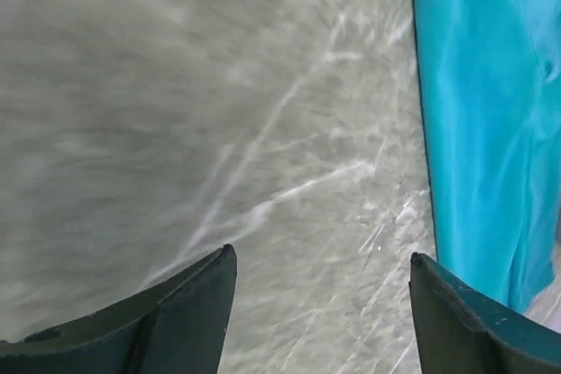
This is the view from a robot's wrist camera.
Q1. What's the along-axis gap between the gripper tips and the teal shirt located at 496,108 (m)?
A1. 0.202 metres.

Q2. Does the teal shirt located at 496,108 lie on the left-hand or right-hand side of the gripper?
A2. Right.

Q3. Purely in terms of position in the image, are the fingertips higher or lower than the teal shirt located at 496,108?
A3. Lower.

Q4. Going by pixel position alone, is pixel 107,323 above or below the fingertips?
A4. Below.

